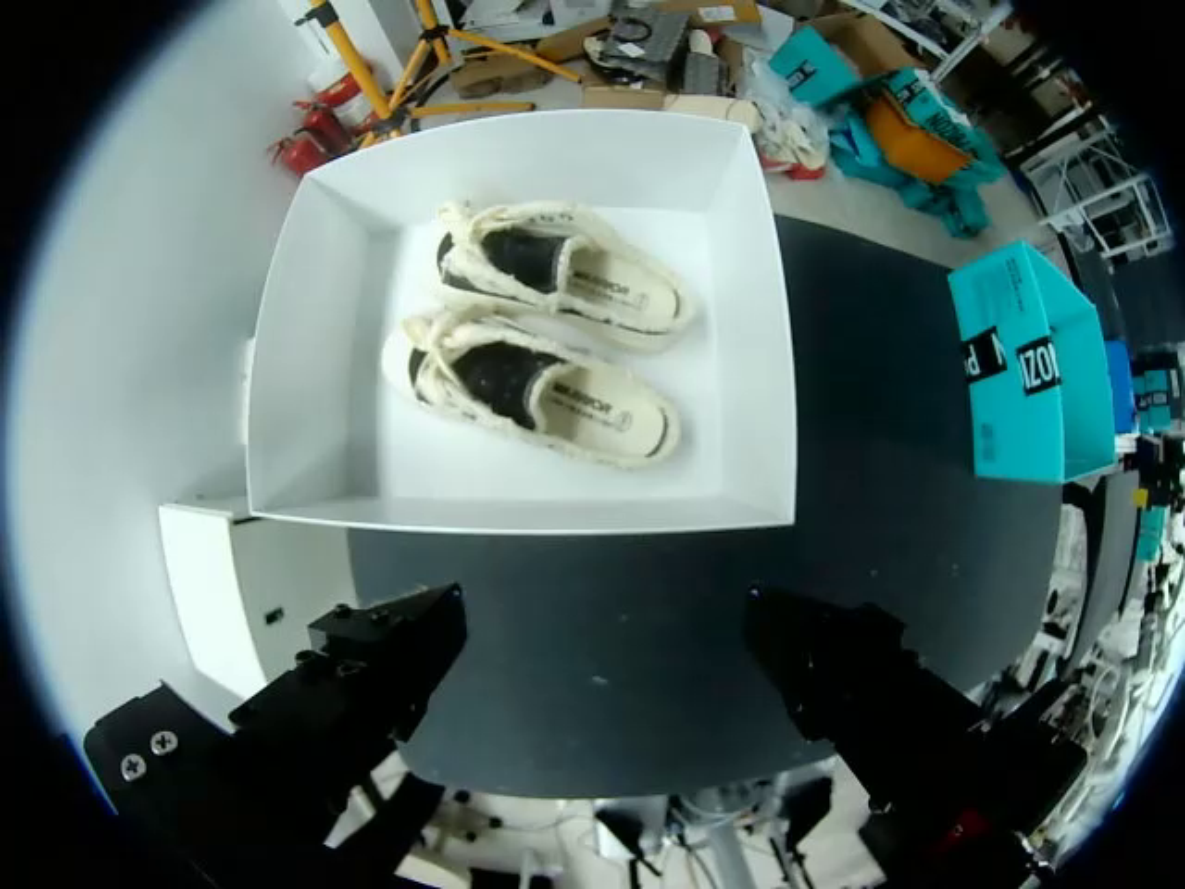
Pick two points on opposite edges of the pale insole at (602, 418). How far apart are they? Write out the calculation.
Actual size: about 6.3 cm
Edges: (593, 451), (615, 374)
Size in pixels = sqrt((615 - 593)^2 + (451 - 374)^2) = 80 px
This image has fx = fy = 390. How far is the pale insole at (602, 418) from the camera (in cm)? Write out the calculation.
Distance from the camera = focal length * actual size / size in pixels = 390 * 6.3 / 80 = 30.7 cm
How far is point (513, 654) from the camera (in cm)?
34.4
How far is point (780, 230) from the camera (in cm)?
34.5
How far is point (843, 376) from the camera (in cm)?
34.8
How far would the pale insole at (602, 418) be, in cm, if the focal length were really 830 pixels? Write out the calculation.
Distance from the camera = focal length * actual size / size in pixels = 830 * 6.3 / 80 = 65.4 cm
